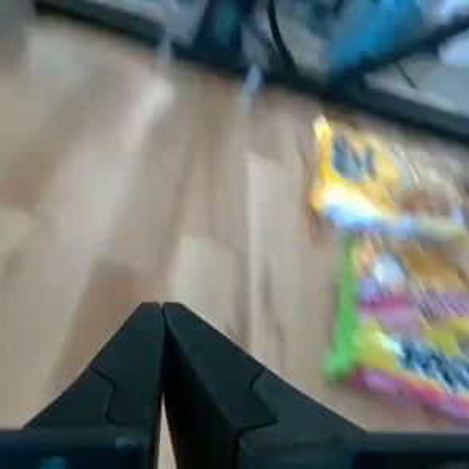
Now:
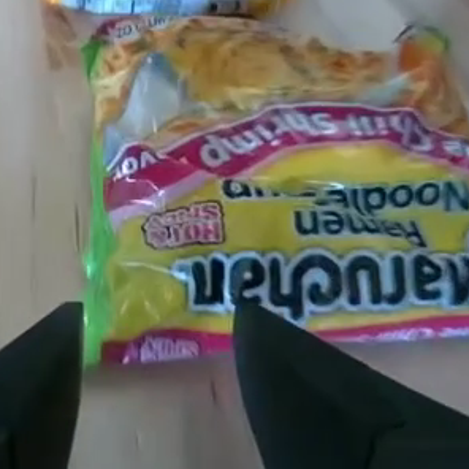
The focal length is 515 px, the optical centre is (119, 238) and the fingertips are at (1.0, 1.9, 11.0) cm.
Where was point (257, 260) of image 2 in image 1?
[438, 356]
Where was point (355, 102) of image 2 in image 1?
out of view
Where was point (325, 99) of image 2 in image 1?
out of view
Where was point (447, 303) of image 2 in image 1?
out of view
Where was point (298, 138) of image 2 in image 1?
[465, 313]
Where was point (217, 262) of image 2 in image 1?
[417, 351]
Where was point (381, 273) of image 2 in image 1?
out of view
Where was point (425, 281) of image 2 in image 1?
out of view
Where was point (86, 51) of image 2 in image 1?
[343, 240]
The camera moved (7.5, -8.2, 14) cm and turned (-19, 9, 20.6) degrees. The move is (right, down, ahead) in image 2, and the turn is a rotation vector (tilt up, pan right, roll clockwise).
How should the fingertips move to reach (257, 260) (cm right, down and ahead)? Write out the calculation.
Match in image 1: (438, 356)
Lens distortion: small
With the camera's turn undone = (438, 356) rotated by (19, -9, -20.6) degrees = (329, 86)
Disparity in y = 86 − 260 = -174 px
Pixels from centre = 86 − 238 = -152 px
Depth = (focal length × move down − pixels from centre × move ahead) / disparity = (515 × (-8.2) − (-152) × 14) / (-174) = (-4223 − (-2128)) / (-174) = -2095 / (-174) = 12.0 cm
Right of the camera = (x − centre x) × depth / focal length = (257 − 119) × 12.0 / 515 = 3.2 cm
Down from the camera = (y − centre y) × depth / focal length = (260 − 238) × 12.0 / 515 = 0.5 cm
From the fingertips = (right, down, depth) − fingertips = (3.2, 0.5, 12.0) − (1.0, 1.9, 11.0) = (2.2, -1.4, 1.0) cm
If I closed now, would that point be between the fingertips? maybe
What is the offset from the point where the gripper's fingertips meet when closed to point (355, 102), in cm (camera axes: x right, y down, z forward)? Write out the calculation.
Match in image 1: out of view, so can't triangulate
Depth by eye ≈ 14.7 cm
Right of the camera = (x − centre x) × depth / focal length = (355 − 119) × 14.7 / 515 = 6.7 cm
Down from the camera = (y − centre y) × depth / focal length = (102 − 238) × 14.7 / 515 = -3.9 cm
From the fingertips = (right, down, depth) − fingertips = (6.7, -3.9, 14.7) − (1.0, 1.9, 11.0) = (5.7, -5.8, 3.7) cm
If I closed now, would that point be between the fingertips? no
